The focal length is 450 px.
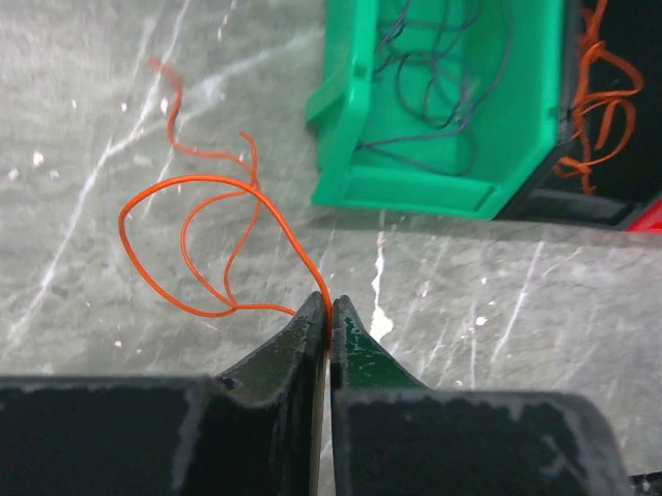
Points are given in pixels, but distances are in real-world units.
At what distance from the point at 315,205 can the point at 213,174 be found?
60 millimetres

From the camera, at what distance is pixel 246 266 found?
263 millimetres

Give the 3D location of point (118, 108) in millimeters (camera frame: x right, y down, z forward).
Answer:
(-112, -74, 239)

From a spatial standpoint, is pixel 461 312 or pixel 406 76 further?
pixel 461 312

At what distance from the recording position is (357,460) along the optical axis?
3.1 cm

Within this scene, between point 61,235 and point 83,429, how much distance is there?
0.765ft

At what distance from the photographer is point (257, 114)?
26.3 centimetres

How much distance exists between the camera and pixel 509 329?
326mm

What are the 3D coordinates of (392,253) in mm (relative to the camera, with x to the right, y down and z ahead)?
(40, 3, 293)

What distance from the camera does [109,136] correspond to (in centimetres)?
23.8

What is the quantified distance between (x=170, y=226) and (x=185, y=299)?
0.137 ft

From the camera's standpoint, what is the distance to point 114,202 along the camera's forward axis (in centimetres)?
24.0

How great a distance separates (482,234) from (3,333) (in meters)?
0.29

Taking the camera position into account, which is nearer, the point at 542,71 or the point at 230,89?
the point at 542,71

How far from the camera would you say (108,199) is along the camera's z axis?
23.9cm

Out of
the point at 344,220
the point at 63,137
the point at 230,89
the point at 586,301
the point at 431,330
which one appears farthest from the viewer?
the point at 586,301

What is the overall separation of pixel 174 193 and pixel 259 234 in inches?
2.04

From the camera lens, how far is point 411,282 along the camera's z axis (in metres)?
0.30

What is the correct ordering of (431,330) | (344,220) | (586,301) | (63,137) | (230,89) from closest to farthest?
1. (63,137)
2. (230,89)
3. (344,220)
4. (431,330)
5. (586,301)

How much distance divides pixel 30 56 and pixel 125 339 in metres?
0.15

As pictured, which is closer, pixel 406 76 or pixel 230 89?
pixel 230 89

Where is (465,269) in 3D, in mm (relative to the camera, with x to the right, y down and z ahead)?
(95, 15, 312)

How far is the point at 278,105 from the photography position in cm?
26.7
